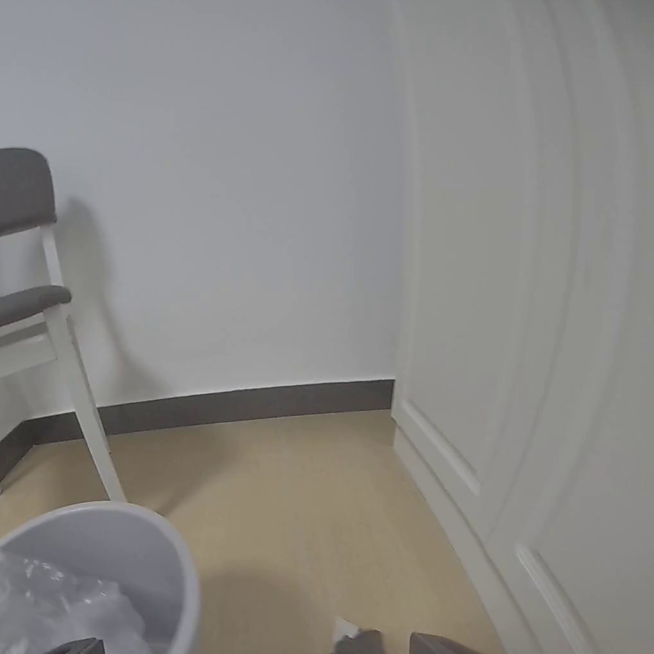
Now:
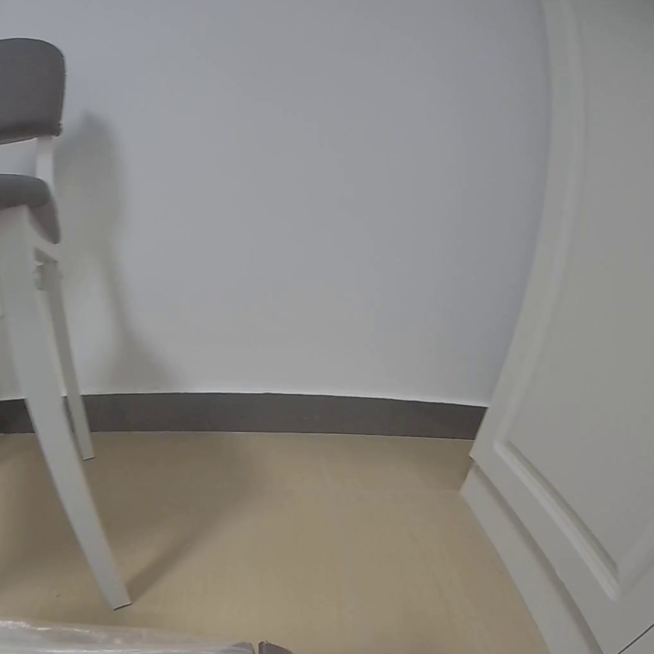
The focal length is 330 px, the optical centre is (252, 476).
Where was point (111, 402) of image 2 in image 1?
[119, 411]
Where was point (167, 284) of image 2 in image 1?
[150, 319]
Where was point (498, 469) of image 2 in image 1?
[406, 421]
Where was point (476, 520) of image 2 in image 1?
[403, 466]
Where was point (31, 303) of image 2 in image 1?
[70, 352]
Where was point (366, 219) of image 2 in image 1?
[288, 248]
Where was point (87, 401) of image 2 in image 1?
[101, 412]
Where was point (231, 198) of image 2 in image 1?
[186, 250]
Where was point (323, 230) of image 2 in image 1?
[257, 263]
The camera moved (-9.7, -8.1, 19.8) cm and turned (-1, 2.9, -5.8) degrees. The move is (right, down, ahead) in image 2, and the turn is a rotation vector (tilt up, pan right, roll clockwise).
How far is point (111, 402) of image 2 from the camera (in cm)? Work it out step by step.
Same point in image 1: (119, 411)
Lens distortion: too large to triangulate
Depth ≈ 69.3 cm
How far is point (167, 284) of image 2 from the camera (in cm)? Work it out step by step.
Same point in image 1: (150, 319)
Lens distortion: too large to triangulate
Depth ≈ 55.1 cm
